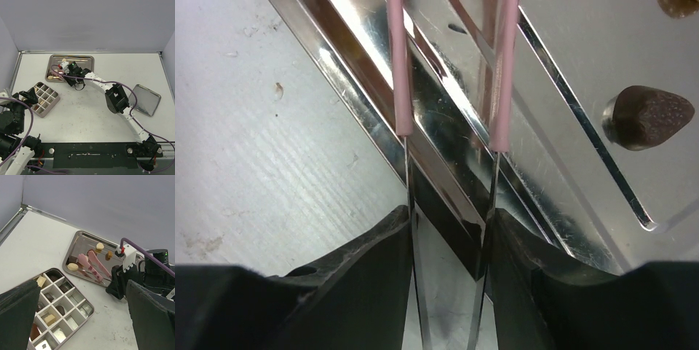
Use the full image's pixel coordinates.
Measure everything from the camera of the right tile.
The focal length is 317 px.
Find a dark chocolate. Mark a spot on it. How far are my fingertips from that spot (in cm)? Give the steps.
Where the fingertips would meet: at (449, 213), depth ≈ 14.9 cm
Dark chocolate: at (651, 116), depth ≈ 14.6 cm
Ahead = object depth - fingertip depth = 14.6 - 14.9 = -0.3 cm
Right of the fingertips ≈ 9.4 cm
Down from the fingertips ≈ -4.5 cm
Distance = √(ahead² + right² + down²) = √((-0.3)² + 9.4² + (-4.5)²) = 10.4 cm
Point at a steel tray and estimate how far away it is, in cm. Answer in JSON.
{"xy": [384, 143], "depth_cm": 14.5}
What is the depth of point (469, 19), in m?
0.14
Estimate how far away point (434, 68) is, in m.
0.14
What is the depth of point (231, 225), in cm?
14.6
